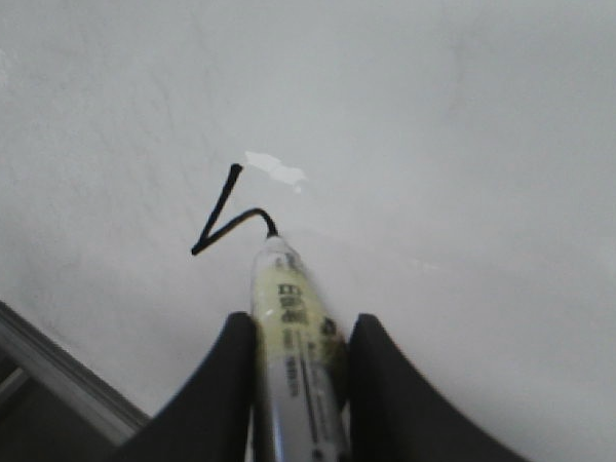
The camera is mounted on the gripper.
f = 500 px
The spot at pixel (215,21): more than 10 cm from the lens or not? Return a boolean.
True
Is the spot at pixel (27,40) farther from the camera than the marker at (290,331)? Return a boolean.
True
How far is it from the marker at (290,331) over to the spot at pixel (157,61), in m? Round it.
About 0.16 m.
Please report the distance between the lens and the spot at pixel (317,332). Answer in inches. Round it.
It's 4 in away.
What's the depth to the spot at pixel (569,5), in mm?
Around 144 mm.
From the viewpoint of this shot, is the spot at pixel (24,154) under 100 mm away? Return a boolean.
False
